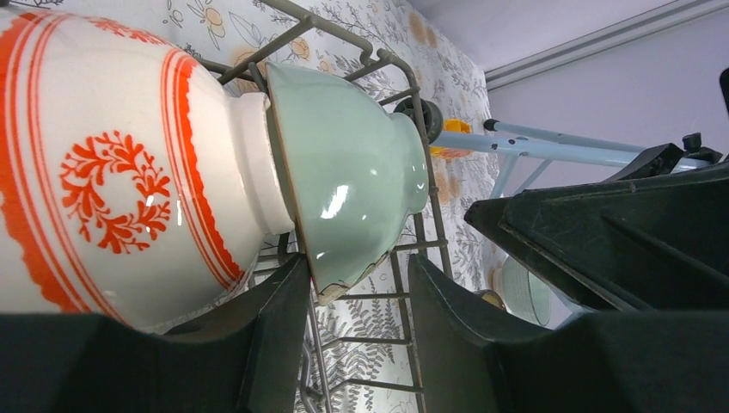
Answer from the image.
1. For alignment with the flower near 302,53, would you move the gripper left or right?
left
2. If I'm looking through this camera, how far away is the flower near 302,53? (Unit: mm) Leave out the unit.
280
